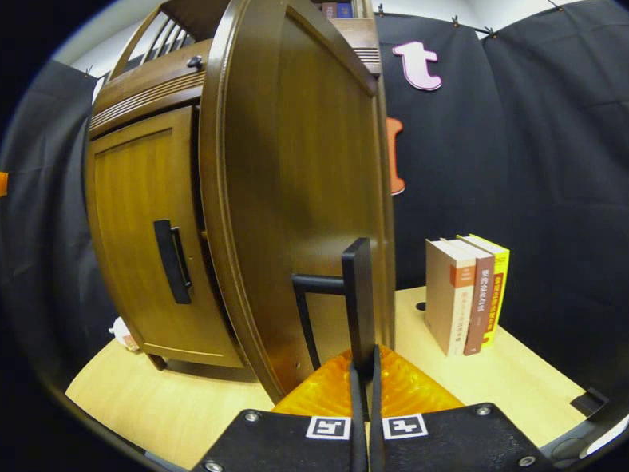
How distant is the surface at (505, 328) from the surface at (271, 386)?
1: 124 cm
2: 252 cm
1

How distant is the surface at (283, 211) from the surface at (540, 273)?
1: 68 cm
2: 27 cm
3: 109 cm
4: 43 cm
3

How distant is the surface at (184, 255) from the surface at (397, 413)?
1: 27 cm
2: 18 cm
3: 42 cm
3

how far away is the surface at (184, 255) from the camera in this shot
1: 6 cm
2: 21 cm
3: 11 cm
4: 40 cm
4

